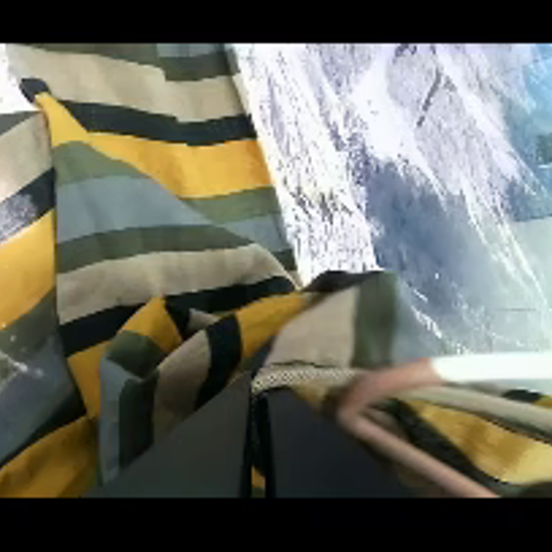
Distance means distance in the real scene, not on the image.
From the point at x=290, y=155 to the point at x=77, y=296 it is 19 centimeters.
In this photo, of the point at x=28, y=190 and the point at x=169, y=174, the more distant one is the point at x=169, y=174.
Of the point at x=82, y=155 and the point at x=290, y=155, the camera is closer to the point at x=82, y=155.
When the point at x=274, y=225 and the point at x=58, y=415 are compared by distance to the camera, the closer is the point at x=58, y=415.
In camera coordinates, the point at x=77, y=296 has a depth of 30 centimeters.
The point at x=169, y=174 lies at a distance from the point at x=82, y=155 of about 6 centimeters.
